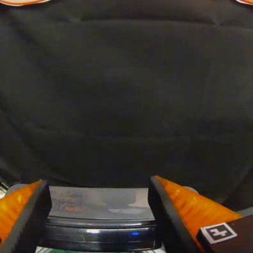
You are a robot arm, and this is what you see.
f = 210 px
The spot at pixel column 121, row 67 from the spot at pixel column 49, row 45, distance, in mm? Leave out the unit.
179
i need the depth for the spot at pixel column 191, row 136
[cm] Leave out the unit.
61.2
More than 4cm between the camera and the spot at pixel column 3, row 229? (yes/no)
yes
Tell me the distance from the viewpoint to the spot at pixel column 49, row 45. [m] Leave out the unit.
0.422
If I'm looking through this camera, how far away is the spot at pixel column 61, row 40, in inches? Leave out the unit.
16.3
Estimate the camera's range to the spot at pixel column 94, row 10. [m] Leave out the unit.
0.366
